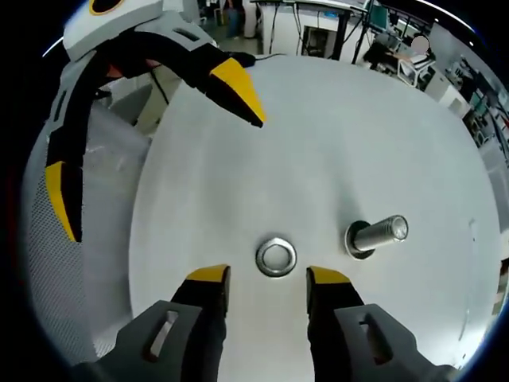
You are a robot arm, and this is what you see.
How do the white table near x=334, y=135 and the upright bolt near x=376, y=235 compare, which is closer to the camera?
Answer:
the upright bolt
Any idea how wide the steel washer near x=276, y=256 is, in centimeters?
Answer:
3 cm
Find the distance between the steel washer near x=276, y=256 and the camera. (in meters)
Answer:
0.13 m
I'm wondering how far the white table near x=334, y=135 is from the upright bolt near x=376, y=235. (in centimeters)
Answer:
13 cm
